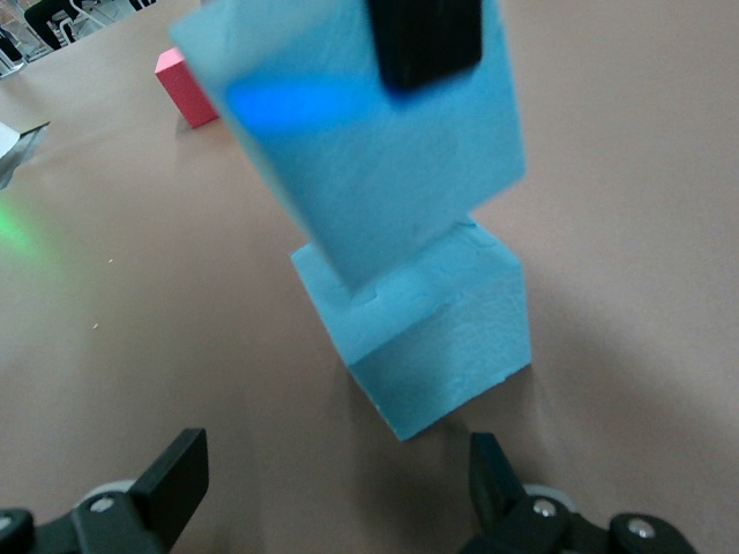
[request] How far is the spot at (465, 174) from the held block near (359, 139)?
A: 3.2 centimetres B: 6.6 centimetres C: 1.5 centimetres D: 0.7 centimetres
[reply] A
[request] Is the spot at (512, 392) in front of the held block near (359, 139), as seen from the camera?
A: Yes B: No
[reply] B
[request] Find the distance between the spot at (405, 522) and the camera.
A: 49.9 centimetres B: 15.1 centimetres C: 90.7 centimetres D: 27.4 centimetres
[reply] B
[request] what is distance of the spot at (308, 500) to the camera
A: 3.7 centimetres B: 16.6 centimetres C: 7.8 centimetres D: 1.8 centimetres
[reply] B
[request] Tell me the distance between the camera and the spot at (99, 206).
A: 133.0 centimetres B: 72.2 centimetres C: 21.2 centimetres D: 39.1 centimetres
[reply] D
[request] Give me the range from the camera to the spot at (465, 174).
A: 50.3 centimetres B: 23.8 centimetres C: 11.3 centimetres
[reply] C
